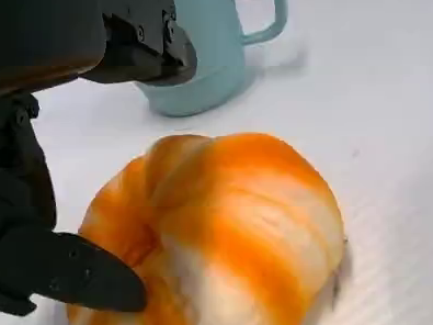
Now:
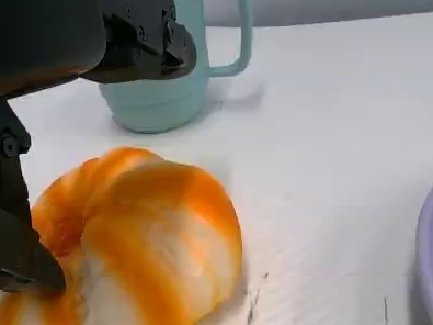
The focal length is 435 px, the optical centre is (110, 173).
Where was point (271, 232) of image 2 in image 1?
[342, 194]
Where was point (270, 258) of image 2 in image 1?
[346, 222]
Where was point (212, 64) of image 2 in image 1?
[245, 31]
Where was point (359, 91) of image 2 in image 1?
[415, 31]
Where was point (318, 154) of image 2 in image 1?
[380, 104]
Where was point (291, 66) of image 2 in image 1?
[331, 21]
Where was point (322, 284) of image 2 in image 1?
[414, 242]
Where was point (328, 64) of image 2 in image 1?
[373, 10]
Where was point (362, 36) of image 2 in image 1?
out of view
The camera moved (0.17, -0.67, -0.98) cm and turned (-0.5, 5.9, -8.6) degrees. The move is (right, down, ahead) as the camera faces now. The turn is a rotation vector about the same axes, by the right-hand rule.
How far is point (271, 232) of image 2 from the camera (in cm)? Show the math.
Same point in image 1: (342, 194)
Lens distortion: small
Without the rotation = (342, 194) rotated by (0.5, -5.9, 8.6) degrees = (282, 219)
Shift in y = 219 - 232 = -13 px
Pixels from centre = 219 - 173 = 46 px
Depth = (focal length * move down - pixels from centre * move ahead) / shift = (435 * (-0.67) - 46 * (-0.98)) / (-13) = (-291.45 - (-45.08)) / (-13) = -246.37 / (-13) = 19.0 cm
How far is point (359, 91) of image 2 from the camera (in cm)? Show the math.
Same point in image 1: (415, 31)
Lens distortion: too large to triangulate
Depth: about 27.7 cm
